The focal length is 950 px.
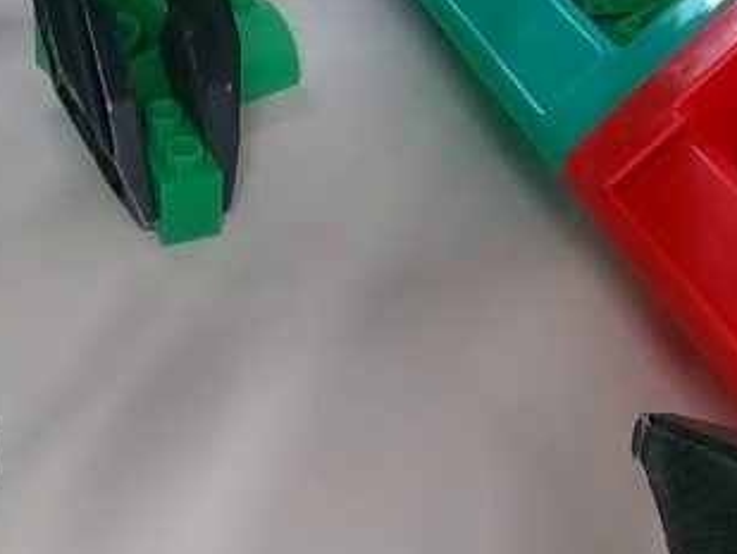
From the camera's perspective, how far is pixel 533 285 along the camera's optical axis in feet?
0.763

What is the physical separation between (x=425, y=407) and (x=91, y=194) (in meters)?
0.102

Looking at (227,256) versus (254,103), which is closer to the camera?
(227,256)

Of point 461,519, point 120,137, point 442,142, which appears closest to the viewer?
point 461,519

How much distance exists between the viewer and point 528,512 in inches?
7.29

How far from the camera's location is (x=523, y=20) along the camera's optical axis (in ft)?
0.830

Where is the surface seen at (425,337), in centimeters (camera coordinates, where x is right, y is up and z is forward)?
(1.3, -1.4, 21.7)

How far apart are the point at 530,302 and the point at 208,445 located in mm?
86

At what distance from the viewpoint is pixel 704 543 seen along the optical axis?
0.091 metres

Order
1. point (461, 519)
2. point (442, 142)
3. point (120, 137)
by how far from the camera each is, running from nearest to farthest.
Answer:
point (461, 519), point (120, 137), point (442, 142)

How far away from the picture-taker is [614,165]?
21.8 centimetres

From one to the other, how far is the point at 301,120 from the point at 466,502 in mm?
129

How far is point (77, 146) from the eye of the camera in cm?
25.1

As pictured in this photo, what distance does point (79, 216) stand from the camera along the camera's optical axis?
23.2 cm

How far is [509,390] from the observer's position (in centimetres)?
20.8

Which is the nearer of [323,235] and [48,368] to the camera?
[48,368]

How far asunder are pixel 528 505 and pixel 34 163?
15.2cm

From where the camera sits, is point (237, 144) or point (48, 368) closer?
point (48, 368)

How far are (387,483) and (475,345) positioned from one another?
0.144ft

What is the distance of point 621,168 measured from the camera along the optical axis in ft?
0.710

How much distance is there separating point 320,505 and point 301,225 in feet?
0.267

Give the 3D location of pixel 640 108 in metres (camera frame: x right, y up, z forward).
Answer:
(0.059, 0.036, 0.218)

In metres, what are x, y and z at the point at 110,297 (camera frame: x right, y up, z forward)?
(-0.059, -0.005, 0.214)
